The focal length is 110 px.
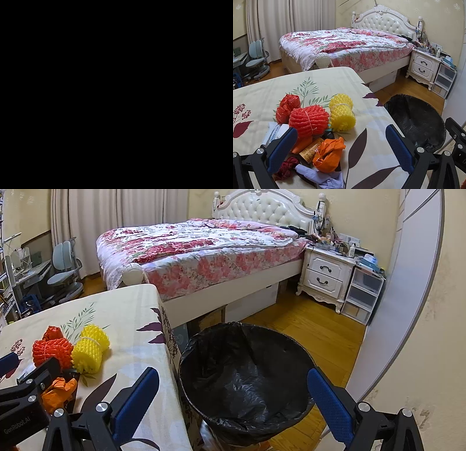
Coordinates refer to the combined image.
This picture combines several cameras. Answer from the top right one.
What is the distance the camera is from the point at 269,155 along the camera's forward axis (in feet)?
0.18

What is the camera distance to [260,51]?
1659mm

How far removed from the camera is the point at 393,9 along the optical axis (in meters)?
1.73

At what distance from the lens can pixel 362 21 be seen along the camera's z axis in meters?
2.38

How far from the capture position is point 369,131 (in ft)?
0.73

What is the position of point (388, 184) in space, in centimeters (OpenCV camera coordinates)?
(6.9, 14.9, 13.1)

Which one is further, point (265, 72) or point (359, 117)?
point (265, 72)

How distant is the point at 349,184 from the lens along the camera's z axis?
0.433ft

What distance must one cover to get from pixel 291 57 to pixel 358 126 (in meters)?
1.04

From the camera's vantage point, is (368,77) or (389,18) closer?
(368,77)

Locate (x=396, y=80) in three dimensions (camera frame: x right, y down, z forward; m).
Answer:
(0.773, -0.228, 1.710)

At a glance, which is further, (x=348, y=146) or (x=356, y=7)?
(x=356, y=7)

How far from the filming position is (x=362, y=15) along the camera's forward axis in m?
2.30

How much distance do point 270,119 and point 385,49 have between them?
1.16m

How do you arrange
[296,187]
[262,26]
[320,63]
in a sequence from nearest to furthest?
[296,187] → [320,63] → [262,26]

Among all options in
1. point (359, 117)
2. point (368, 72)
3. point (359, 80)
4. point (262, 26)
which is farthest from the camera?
point (262, 26)

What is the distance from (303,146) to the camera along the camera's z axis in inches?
6.35

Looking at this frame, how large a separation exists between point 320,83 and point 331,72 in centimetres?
8.8

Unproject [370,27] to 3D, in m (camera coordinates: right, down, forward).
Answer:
(0.530, -1.592, 2.297)

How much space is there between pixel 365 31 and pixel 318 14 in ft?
5.57

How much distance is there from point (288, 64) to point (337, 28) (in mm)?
2151

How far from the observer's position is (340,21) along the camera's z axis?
9.582 feet

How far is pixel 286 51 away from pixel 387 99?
4.422 feet
